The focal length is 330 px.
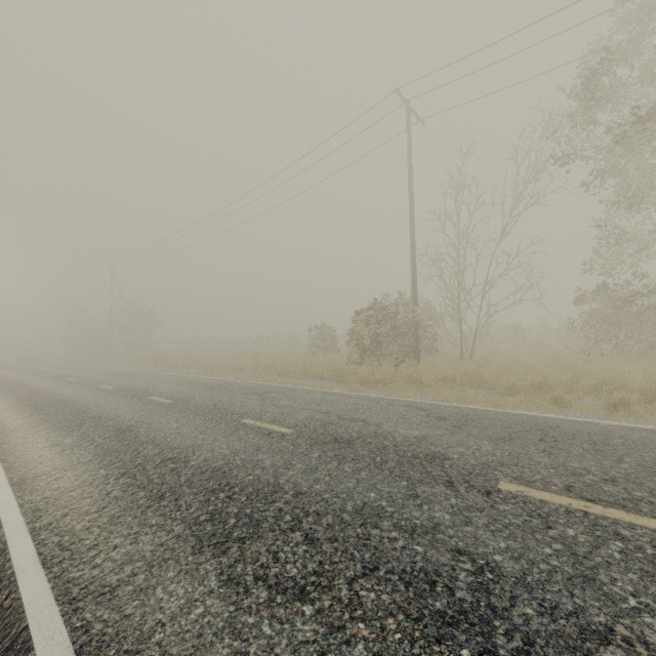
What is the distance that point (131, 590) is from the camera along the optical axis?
2609 mm

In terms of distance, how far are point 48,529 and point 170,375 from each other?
13.3m

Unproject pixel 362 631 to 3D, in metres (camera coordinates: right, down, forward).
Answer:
(0.22, 1.94, 2.10)

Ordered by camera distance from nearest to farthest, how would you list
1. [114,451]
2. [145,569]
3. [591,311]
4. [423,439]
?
[145,569] → [423,439] → [114,451] → [591,311]

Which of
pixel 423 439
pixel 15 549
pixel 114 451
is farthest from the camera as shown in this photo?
pixel 114 451

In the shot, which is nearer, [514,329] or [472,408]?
[472,408]

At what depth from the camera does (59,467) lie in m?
5.21

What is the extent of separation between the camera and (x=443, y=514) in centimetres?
322

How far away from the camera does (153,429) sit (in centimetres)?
673

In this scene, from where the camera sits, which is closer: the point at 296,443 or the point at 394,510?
the point at 394,510

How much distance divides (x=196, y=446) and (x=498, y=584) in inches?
187

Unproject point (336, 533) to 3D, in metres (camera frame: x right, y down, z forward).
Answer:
(0.08, 1.91, 3.05)

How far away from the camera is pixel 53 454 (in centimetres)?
583

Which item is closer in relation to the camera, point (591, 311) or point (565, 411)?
point (565, 411)

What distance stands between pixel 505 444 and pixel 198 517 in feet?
13.9

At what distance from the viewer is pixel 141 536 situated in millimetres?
3275

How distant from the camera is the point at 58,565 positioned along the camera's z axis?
299 cm

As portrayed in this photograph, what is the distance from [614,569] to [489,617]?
43.6 inches

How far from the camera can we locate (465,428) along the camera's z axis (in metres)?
5.67

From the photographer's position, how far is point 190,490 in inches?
162

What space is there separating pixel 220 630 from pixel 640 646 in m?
2.52

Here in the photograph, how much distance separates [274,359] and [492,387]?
12.3 m

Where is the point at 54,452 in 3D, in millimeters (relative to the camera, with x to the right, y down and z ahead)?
(-4938, 2251, 5930)
